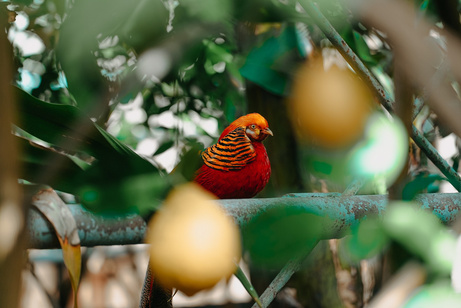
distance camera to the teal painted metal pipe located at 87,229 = 92.3 centimetres.
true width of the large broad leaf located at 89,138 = 13.1 centimetres.
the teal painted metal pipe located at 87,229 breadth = 6.7 centimetres.
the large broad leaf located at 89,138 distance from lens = 92.9 centimetres.
